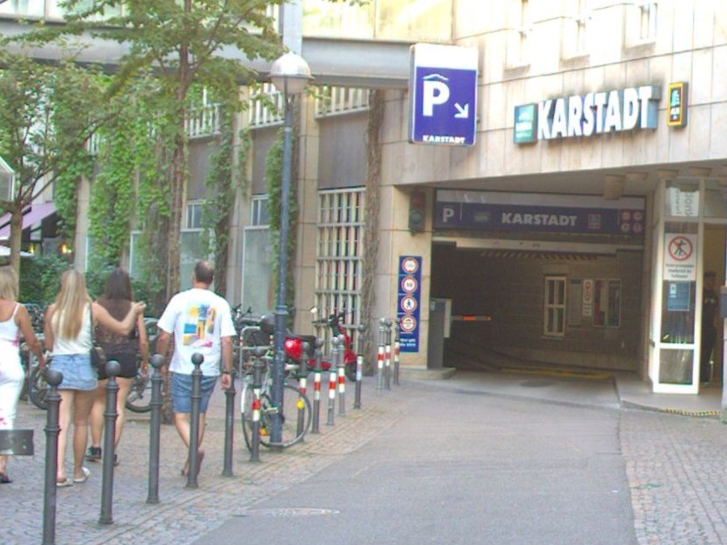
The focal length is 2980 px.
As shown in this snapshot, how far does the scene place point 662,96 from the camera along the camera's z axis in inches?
1556

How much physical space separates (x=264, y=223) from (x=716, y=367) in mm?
19372

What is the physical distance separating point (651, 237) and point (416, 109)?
14.9ft

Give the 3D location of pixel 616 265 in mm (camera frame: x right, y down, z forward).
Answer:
(4681, -124, 55128)

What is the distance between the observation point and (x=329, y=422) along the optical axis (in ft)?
104

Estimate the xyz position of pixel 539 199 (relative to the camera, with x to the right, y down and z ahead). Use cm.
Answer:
(297, -123, 5030)

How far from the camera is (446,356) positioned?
50.3 m

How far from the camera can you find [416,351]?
45.4 m

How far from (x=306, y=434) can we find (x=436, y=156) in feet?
65.6

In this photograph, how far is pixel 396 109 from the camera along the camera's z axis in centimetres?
5079

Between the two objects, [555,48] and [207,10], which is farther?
[555,48]

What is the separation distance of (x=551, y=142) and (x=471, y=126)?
6.91ft

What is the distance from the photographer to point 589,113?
4211cm

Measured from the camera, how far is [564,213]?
165 feet

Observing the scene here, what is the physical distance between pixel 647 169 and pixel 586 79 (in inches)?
62.5

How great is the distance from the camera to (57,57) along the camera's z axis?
138 ft

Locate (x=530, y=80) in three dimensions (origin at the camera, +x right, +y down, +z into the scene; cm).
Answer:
(252, -289, 4510)

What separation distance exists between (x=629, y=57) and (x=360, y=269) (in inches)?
561

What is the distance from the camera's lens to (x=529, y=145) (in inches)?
1771
